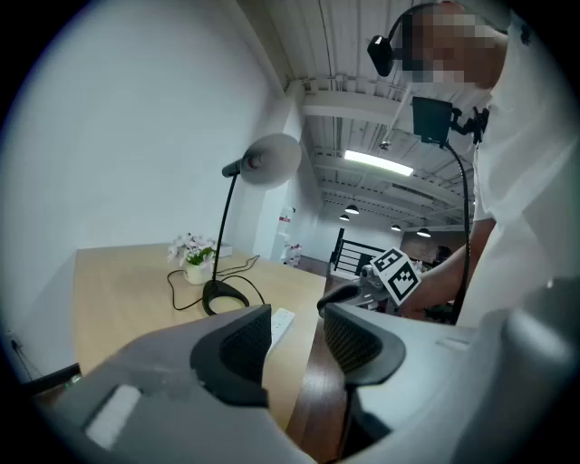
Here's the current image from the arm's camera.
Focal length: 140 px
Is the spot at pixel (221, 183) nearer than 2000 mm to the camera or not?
yes
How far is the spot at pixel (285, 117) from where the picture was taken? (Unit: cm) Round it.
119 cm
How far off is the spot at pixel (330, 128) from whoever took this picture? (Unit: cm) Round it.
201 cm
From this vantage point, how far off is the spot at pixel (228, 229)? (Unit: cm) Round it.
128 cm
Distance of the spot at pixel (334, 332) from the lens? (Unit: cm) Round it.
9 cm
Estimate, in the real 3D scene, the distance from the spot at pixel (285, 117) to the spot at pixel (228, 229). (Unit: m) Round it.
1.32 m
